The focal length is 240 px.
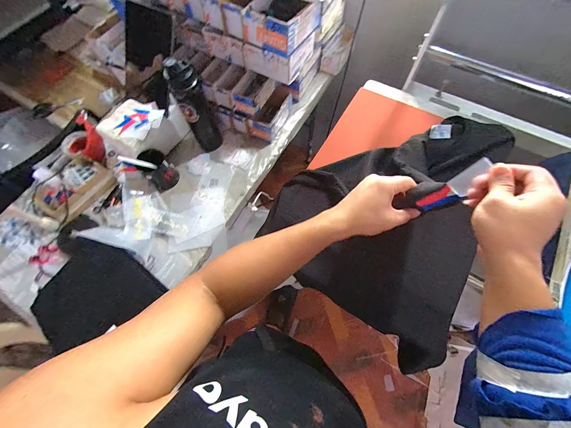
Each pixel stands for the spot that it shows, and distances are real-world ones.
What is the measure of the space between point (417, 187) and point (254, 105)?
21.34 inches

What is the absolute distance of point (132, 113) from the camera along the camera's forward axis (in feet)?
2.467

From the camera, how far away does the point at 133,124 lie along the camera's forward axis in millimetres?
718

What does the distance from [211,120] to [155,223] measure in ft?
1.175

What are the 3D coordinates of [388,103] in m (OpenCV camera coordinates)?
(0.294, -0.315, 0.697)

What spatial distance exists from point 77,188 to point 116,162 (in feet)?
0.478

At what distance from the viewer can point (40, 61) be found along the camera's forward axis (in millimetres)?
1319

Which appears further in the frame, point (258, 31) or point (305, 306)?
point (305, 306)

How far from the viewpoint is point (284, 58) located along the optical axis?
2.022ft

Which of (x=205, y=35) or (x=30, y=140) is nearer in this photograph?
(x=205, y=35)

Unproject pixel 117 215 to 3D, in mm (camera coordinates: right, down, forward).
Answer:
(-489, 3, 712)

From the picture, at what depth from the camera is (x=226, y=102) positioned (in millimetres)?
742

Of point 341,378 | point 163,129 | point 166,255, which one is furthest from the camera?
point 341,378

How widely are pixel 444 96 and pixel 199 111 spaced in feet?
2.754

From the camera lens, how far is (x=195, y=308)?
29.7 centimetres

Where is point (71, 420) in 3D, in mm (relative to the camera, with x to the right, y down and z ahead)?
(-139, 134, 158)

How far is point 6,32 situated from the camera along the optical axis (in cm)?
109.7

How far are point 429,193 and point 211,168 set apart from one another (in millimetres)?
642

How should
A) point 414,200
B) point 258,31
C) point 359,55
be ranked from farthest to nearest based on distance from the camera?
1. point 359,55
2. point 258,31
3. point 414,200

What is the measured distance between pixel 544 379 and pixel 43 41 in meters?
2.018

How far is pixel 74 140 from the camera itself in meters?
0.815

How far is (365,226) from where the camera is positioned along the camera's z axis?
348 millimetres

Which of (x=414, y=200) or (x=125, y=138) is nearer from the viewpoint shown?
(x=414, y=200)
